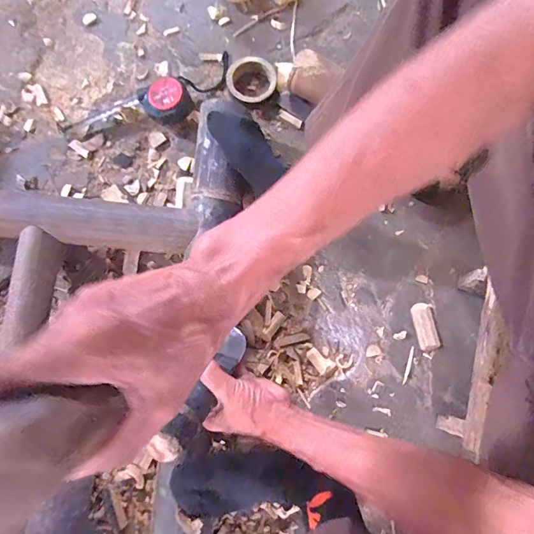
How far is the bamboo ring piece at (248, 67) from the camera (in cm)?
68.4
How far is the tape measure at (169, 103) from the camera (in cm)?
66.4
